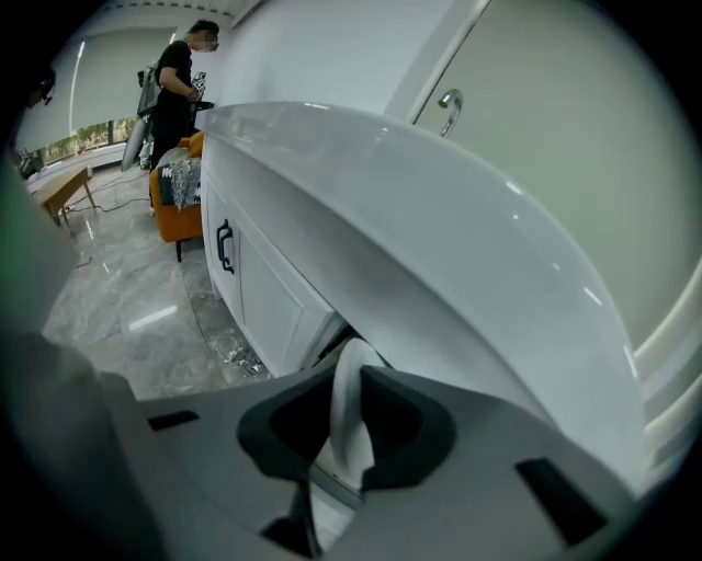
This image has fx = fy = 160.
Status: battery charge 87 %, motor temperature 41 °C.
Please give distance of the white cabinet near [264, 300] from the spot at [421, 382]. (Unit: m) Roughly is fine. Answer: 0.29 metres
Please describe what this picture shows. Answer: A wide-angle view from a gripper shows a white cabinet with a glossy curved top, with an orange chair, a wooden piece of furniture and a standing person in the background of a room with a shiny grey floor.
Given the spot at [238, 227] and the spot at [245, 268], return the one farther from the camera. Answer: The spot at [245, 268]
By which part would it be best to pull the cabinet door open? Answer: By its dark handle
Check whether the distance from the camera to the white cabinet near [264, 300] is below 0.7 metres. (yes/no) Answer: Yes
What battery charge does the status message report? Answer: The reported battery charge is 87 %.
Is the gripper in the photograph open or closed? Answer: Mostly closed, around a thin white object
